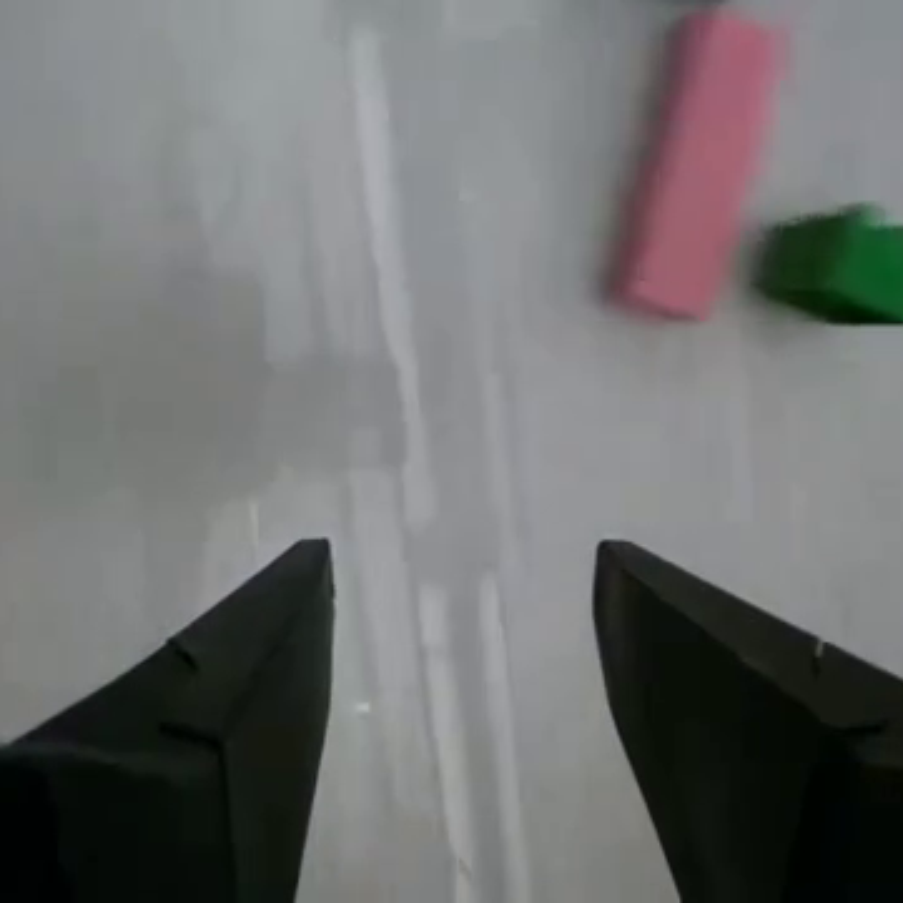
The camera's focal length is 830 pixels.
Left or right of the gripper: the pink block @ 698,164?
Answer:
right
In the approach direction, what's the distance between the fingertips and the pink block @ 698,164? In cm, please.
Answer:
~12.9 centimeters
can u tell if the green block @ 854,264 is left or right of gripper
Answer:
right
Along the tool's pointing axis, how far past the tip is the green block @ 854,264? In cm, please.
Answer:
~11.2 centimeters
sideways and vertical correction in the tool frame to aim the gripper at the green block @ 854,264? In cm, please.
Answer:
10.9 centimeters to the right, then 2.8 centimeters up
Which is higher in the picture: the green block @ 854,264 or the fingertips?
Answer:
the green block @ 854,264
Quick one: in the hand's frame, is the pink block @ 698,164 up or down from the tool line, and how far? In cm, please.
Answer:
5.2 centimeters up
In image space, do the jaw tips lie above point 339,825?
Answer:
yes
